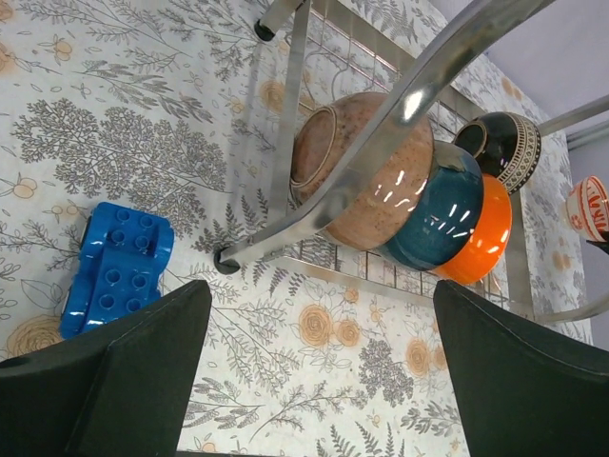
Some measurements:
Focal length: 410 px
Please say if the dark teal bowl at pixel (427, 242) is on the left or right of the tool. Right
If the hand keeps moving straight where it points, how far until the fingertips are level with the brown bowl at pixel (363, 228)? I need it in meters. 0.110 meters
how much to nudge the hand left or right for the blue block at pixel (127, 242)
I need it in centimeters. 14.0 centimeters to the left
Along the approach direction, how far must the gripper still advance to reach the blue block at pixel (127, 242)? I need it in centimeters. 9.8 centimeters
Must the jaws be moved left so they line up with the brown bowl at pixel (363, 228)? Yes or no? No
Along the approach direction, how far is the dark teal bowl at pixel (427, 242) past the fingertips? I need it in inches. 5.0 inches
